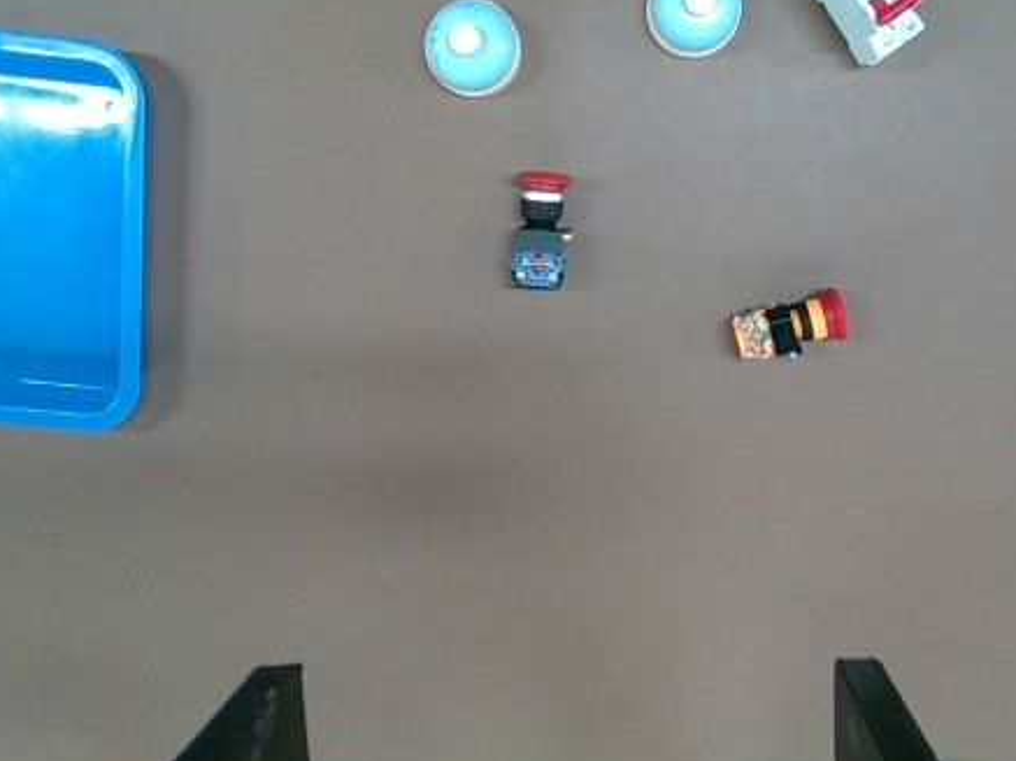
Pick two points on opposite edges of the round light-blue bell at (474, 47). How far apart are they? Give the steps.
Physical size: about 6.0 cm
Opposite edges: (426, 47), (519, 47)
Size in pixels = 519 - 426 = 93 px
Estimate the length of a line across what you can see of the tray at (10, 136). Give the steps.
Physical size: about 26.0 cm
Opposite edges: (12, 33), (12, 424)
Size in pixels = 424 - 33 = 391 px
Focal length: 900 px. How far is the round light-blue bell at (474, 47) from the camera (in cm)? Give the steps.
Distance = focal length * physical size / size in pixels = 900 * 6.0 / 93 = 58.1 cm
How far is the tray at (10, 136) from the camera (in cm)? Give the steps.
Distance = focal length * physical size / size in pixels = 900 * 26.0 / 391 = 59.8 cm
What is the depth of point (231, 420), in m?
0.65
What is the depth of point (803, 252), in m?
0.64
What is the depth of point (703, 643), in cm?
68.8
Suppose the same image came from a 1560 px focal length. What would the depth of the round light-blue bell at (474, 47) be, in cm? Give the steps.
Distance = focal length * physical size / size in pixels = 1560 * 6.0 / 93 = 100.6 cm
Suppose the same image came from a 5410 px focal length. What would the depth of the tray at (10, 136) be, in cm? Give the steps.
Distance = focal length * physical size / size in pixels = 5410 * 26.0 / 391 = 359.7 cm
